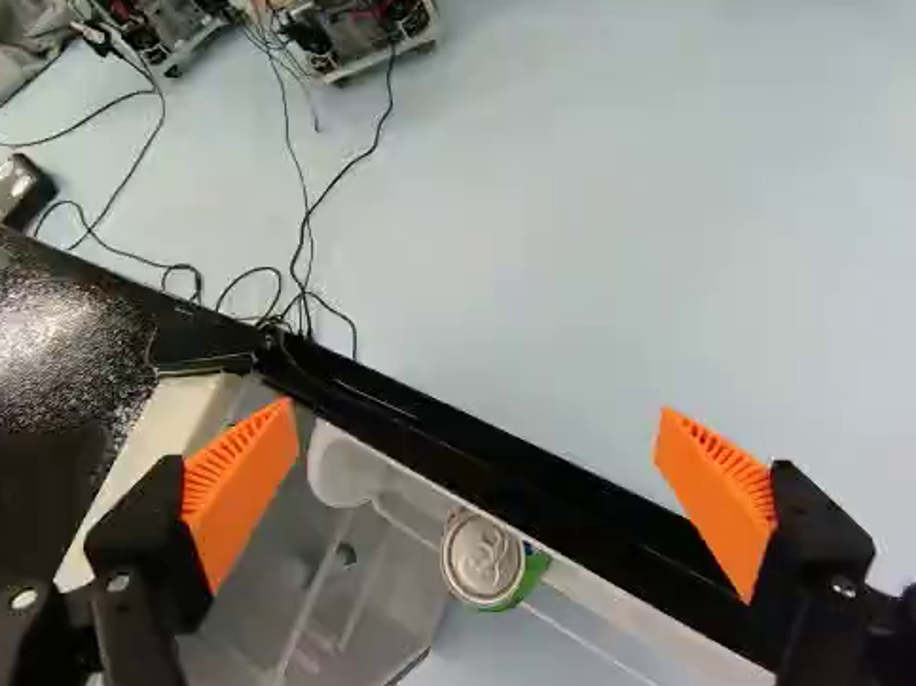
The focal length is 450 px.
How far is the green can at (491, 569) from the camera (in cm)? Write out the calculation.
True span ≈ 5.9 cm
Opposite edges: (441, 540), (528, 591)
Span in pixels = √((528 - 441)² + (591 - 540)²) = 101 px
Distance from the camera = focal length · true span / span in pixels = 450 · 5.9 / 101 = 26.3 cm
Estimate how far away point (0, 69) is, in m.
2.296
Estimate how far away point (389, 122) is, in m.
1.490
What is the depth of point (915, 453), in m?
0.820
